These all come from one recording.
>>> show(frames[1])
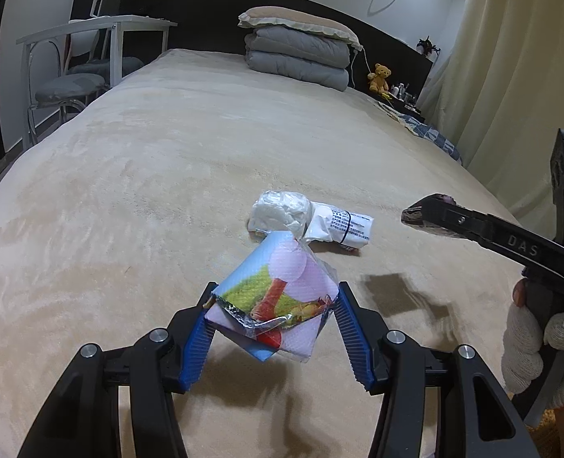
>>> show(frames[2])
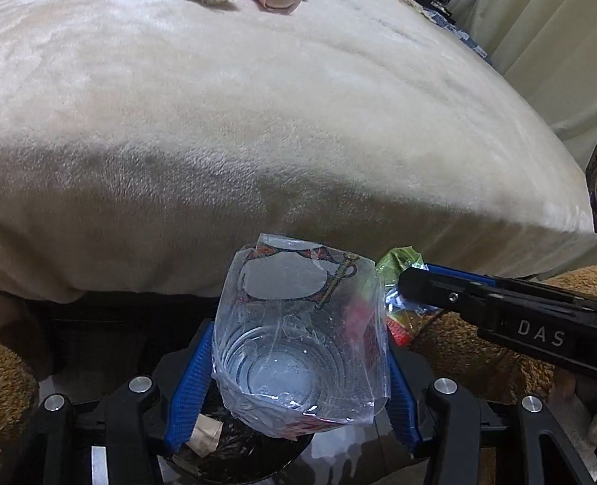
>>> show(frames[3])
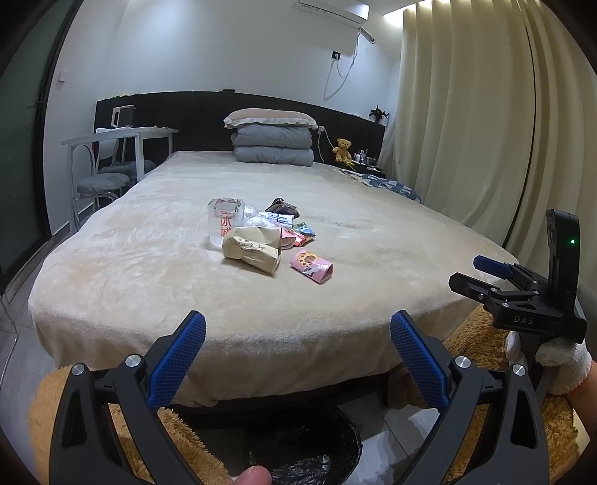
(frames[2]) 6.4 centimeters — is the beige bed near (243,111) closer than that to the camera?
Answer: no
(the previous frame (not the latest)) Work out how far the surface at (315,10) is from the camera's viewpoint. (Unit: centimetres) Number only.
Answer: 26
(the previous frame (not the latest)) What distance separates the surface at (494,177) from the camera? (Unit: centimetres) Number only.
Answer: 24
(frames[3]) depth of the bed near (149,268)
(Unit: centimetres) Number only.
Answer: 28
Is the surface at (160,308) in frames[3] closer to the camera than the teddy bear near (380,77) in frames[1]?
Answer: yes
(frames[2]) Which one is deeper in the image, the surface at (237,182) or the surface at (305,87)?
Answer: surface at (305,87)
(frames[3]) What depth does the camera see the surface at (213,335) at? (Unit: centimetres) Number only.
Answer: 23
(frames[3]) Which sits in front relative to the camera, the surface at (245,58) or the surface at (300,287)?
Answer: surface at (300,287)
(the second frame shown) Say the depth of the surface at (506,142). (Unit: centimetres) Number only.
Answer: 30
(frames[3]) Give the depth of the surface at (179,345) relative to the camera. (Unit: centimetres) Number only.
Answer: 8
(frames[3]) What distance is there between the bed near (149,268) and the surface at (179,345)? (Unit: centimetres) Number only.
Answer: 26
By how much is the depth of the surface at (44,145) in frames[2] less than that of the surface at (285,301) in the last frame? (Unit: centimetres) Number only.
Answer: 20
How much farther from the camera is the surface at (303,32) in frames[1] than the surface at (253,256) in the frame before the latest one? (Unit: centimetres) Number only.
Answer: 97
